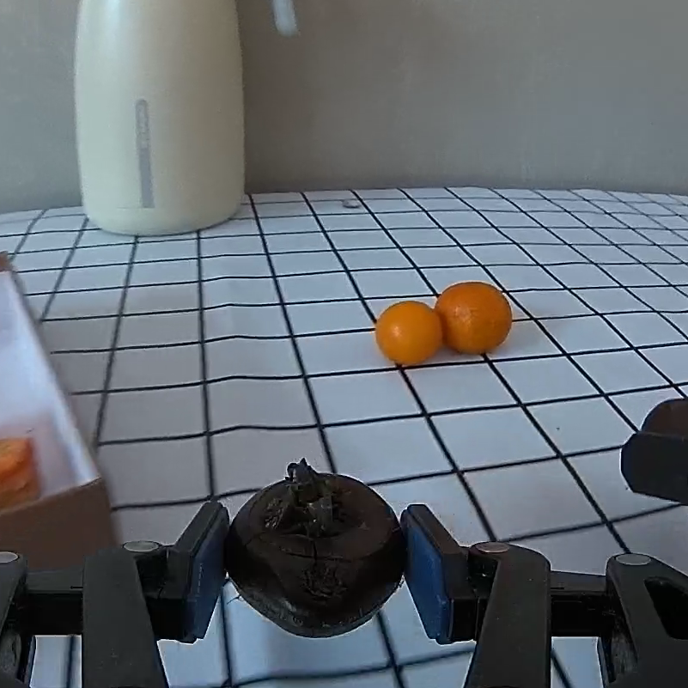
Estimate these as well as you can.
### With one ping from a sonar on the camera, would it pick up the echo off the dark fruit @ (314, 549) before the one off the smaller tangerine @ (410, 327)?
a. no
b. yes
b

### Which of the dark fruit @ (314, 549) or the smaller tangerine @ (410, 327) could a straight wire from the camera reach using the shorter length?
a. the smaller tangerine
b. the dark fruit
b

